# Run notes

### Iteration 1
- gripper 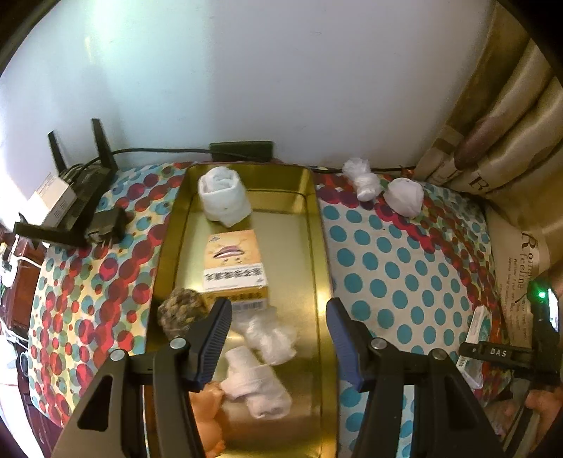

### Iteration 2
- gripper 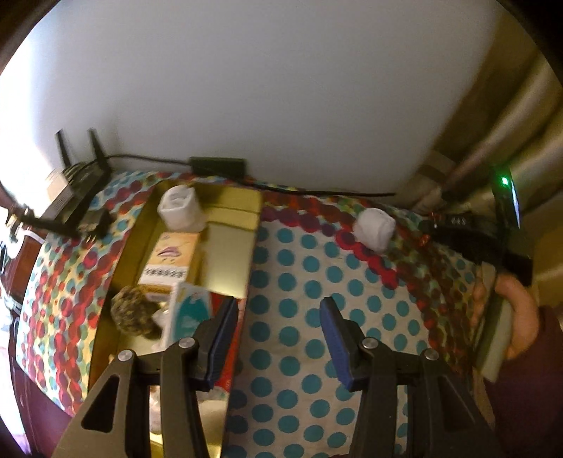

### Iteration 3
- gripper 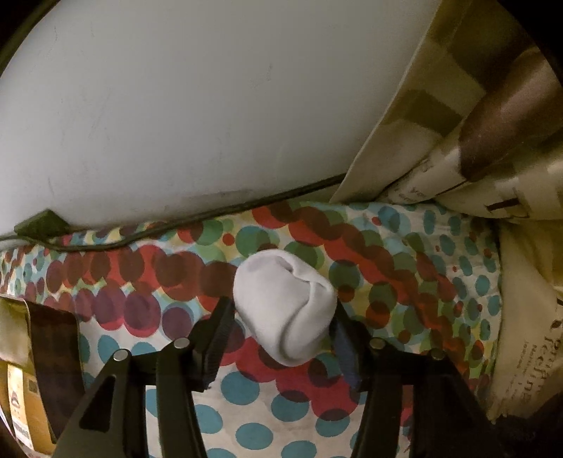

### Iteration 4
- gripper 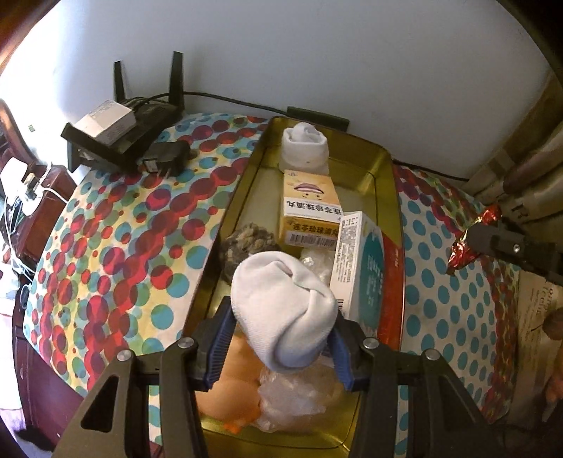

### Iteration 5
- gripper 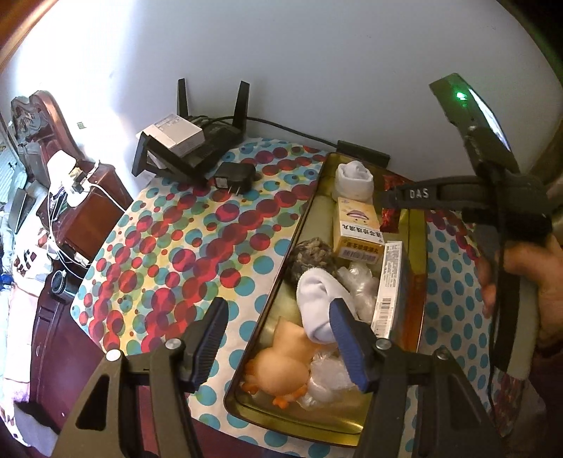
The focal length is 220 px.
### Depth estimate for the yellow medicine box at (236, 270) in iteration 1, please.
168 millimeters.

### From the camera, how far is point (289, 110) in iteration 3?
100 millimeters.

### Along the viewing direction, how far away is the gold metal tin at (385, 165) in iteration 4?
226 millimeters.

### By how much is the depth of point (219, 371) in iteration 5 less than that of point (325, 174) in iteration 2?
141 millimeters.

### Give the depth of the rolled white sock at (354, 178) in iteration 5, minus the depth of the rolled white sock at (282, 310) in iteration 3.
163 millimeters.

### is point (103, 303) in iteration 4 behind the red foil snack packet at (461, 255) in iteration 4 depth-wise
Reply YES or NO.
YES.

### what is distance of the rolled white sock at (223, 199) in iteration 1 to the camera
211 millimeters.

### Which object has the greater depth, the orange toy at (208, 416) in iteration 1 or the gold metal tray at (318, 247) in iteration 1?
The gold metal tray.

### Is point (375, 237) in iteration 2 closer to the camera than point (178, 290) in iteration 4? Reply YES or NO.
NO.

